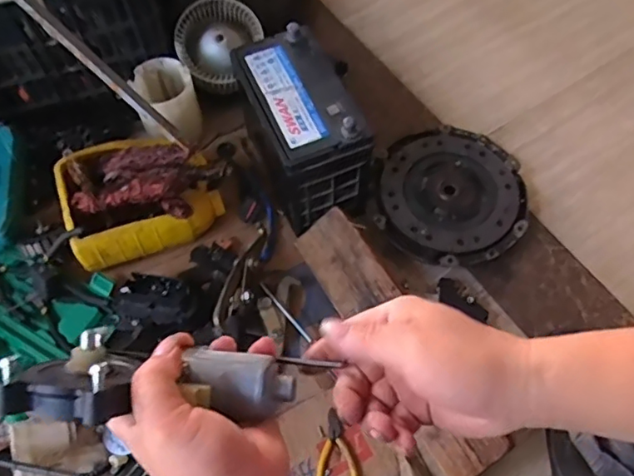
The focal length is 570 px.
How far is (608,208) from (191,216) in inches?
25.96

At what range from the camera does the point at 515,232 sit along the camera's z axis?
2.789 ft

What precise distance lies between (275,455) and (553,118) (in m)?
0.853

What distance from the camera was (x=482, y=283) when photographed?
0.862m

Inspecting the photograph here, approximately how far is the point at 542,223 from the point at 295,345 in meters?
0.439

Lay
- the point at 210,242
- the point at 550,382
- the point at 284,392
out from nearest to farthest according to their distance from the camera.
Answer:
the point at 550,382
the point at 284,392
the point at 210,242

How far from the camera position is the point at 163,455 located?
0.955ft

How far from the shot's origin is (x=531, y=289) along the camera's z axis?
0.853 meters

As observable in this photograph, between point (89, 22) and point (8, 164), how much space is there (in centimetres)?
24.3

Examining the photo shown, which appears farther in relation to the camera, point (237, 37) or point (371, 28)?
point (371, 28)

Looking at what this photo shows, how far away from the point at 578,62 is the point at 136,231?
87.6cm

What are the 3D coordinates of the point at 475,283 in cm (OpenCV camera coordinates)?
(24.1, 6.9, 86.0)

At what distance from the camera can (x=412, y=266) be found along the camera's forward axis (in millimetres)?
885

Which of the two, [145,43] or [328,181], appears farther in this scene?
[145,43]

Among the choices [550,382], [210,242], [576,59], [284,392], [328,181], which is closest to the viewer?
[550,382]

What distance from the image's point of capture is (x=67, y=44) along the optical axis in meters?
0.690

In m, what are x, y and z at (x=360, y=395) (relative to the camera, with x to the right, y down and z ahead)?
(0.028, 0.099, 0.356)

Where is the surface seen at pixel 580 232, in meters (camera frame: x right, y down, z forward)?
(0.419, -0.009, 0.901)

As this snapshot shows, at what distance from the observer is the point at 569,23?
3.631 feet

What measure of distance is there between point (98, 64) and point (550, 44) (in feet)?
2.769

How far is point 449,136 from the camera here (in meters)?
0.943

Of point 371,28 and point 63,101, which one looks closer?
point 63,101

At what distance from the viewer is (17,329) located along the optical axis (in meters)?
0.798
